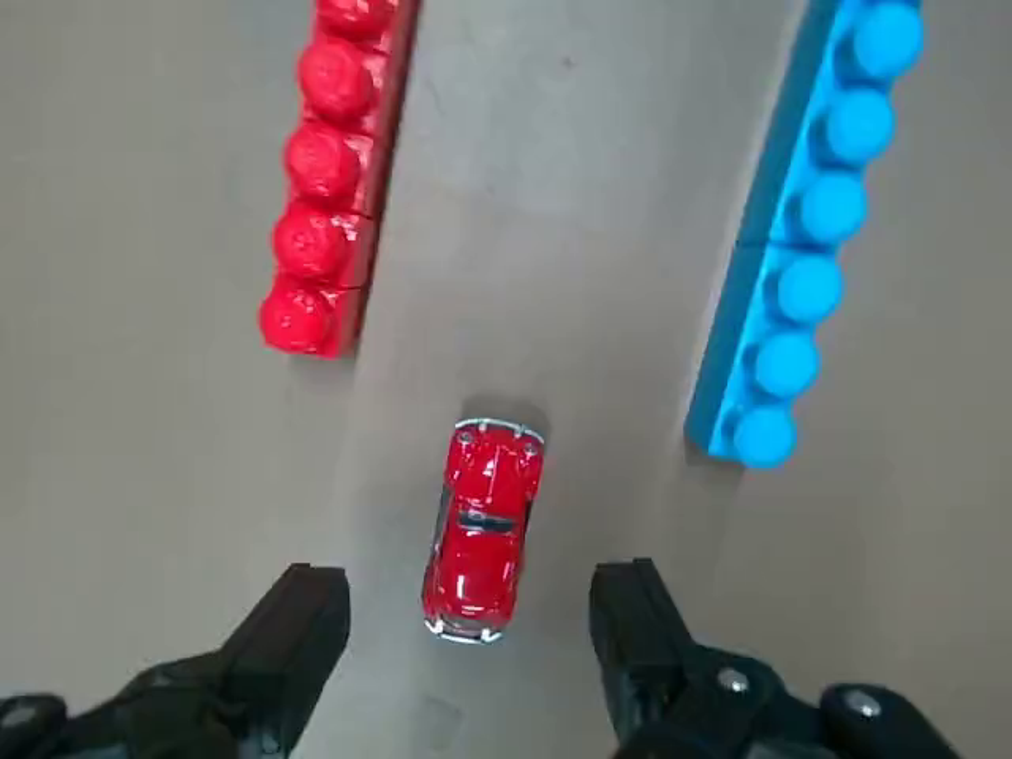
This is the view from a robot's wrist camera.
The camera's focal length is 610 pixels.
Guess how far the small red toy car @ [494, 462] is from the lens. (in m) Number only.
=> 0.28
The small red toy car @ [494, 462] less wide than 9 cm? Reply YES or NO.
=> YES
